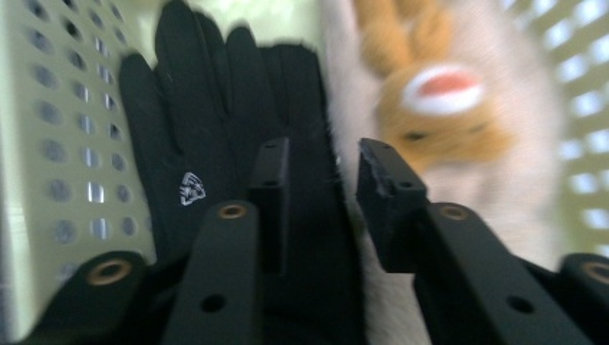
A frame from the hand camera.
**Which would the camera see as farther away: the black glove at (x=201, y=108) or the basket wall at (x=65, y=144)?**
The black glove.

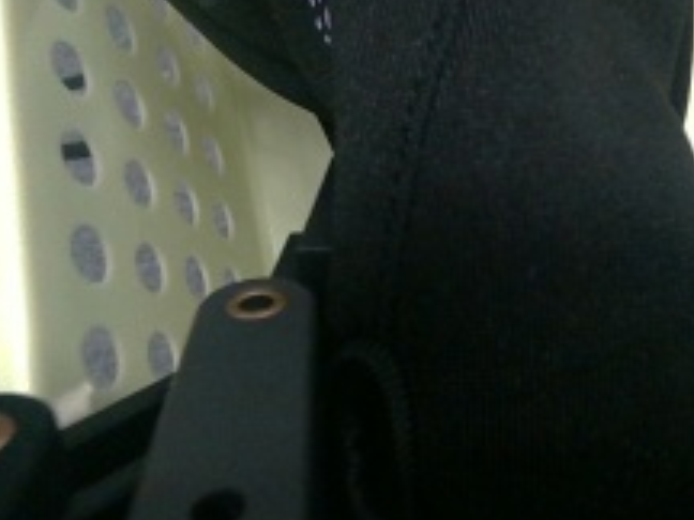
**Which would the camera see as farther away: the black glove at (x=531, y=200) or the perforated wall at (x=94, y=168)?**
The perforated wall.

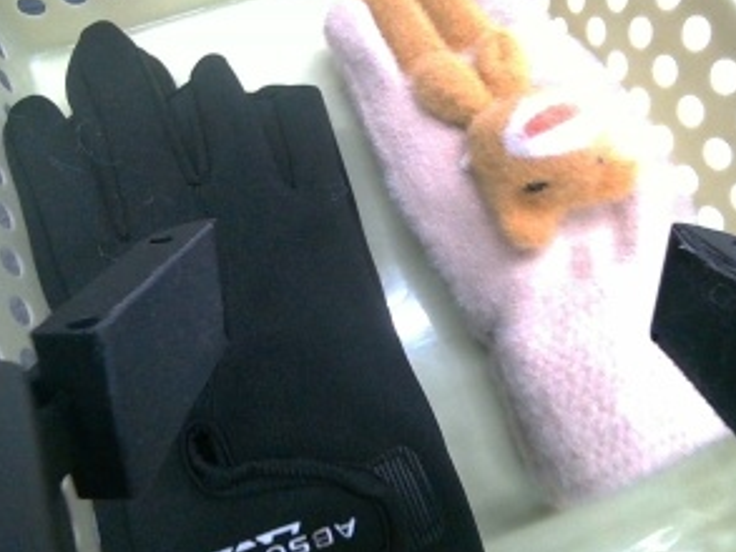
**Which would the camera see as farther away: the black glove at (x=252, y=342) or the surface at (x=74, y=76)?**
The surface at (x=74, y=76).

